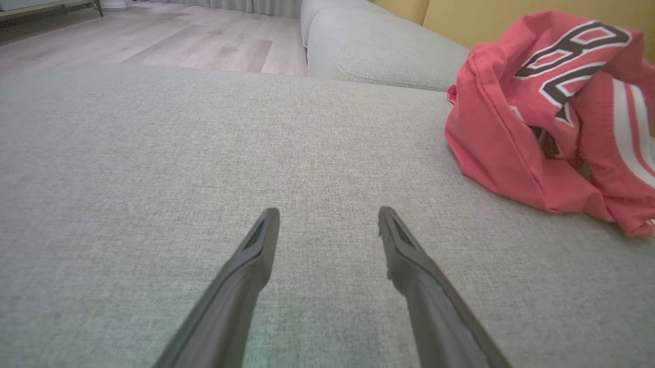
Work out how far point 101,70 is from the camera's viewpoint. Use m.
It's about 0.280 meters away.
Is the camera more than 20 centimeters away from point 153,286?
Nope.
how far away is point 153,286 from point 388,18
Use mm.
Around 1310 millimeters.
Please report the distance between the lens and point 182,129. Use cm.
It's 19.1 centimeters away.
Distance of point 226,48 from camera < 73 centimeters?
Nope.
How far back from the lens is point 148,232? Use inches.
4.9 inches, roughly.
